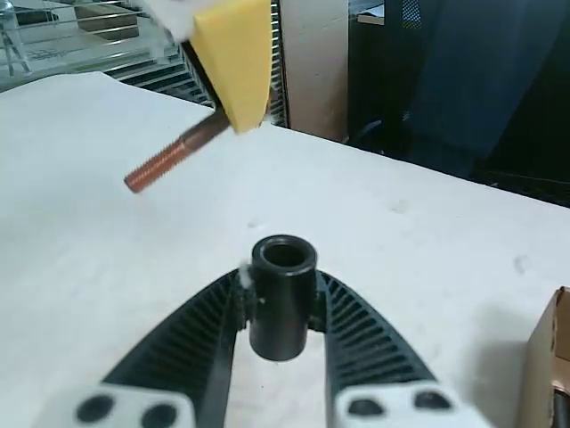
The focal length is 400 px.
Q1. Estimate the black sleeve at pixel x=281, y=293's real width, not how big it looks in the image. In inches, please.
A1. roughly 0.8 inches

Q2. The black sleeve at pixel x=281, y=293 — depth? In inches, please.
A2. roughly 4.8 inches

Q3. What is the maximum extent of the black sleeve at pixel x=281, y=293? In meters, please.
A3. roughly 0.043 meters

